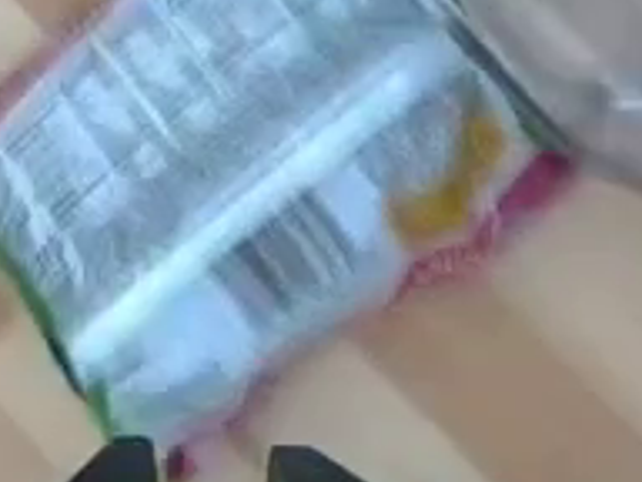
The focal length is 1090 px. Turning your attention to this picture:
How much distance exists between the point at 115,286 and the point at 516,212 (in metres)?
0.094

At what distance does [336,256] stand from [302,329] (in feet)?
0.061

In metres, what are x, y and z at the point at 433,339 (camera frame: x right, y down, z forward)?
(0.027, 0.025, 0.285)

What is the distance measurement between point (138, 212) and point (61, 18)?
0.233ft

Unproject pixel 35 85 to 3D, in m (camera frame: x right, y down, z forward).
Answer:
(-0.068, -0.037, 0.253)

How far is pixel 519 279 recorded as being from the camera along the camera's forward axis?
0.922 feet

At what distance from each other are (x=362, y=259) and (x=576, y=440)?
80 millimetres

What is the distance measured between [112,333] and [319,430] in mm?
69

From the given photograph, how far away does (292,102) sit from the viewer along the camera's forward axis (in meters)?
0.241

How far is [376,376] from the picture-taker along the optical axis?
0.288 meters

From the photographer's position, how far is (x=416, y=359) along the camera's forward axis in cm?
28.6

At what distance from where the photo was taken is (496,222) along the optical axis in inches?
10.23

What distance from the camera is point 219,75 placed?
24.3 cm

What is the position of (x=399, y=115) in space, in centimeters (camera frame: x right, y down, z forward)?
(1.5, -2.6, 24.0)

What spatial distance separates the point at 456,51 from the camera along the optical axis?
248 millimetres

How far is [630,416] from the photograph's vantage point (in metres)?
0.283

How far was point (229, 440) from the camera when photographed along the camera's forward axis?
0.294 meters
